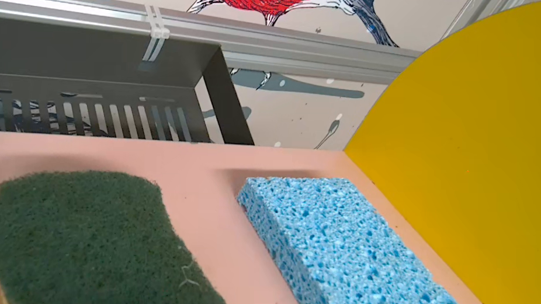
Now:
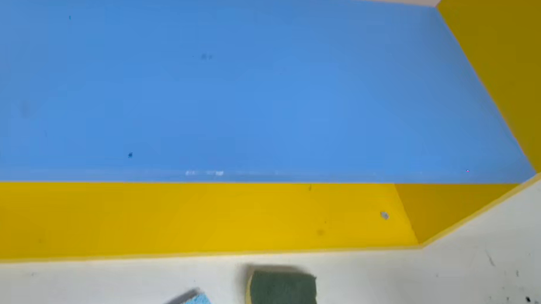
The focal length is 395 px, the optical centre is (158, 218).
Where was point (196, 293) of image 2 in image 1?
out of view
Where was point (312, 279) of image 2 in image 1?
out of view
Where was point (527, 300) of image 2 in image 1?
out of view
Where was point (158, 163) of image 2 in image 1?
out of view
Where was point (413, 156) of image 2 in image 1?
out of view
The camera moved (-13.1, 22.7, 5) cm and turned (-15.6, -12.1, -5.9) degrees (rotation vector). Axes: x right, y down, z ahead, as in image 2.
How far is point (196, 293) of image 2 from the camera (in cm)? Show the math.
Same point in image 1: out of view, so can't triangulate
Depth ~ 38.6 cm
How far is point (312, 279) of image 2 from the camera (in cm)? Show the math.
Same point in image 1: out of view, so can't triangulate
Depth ~ 38.8 cm
